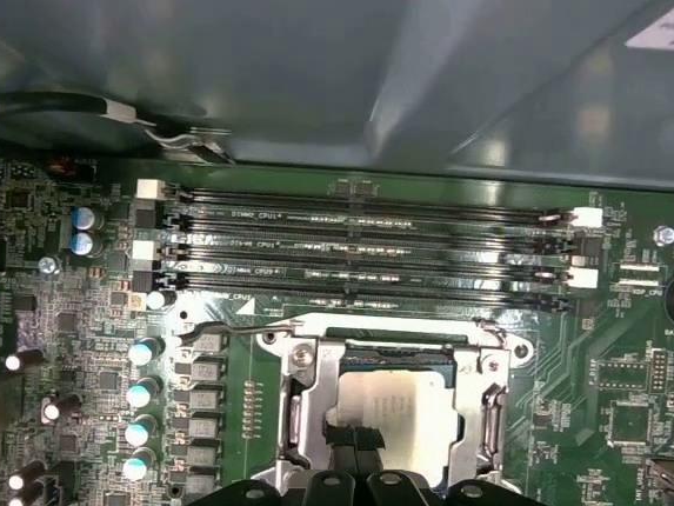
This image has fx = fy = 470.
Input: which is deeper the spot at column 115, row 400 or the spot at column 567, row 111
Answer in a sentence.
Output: From the camera's viewpoint, the farther of the spot at column 115, row 400 and the spot at column 567, row 111 is the spot at column 115, row 400.
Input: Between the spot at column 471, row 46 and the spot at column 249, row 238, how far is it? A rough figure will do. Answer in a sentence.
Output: The spot at column 249, row 238 and the spot at column 471, row 46 sit about 11 centimetres from each other.
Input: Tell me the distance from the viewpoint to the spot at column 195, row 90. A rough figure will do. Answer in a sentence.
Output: From the viewpoint of this photo, the spot at column 195, row 90 is 11 centimetres away.
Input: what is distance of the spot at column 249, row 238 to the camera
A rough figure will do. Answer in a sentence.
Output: From the lens, the spot at column 249, row 238 is about 17 centimetres away.
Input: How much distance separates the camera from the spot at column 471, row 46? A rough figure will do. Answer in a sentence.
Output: In this image, the depth of the spot at column 471, row 46 is roughly 8 centimetres.
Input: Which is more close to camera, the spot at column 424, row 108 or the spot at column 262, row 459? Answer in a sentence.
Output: Between the spot at column 424, row 108 and the spot at column 262, row 459, the lens is nearest to the spot at column 424, row 108.
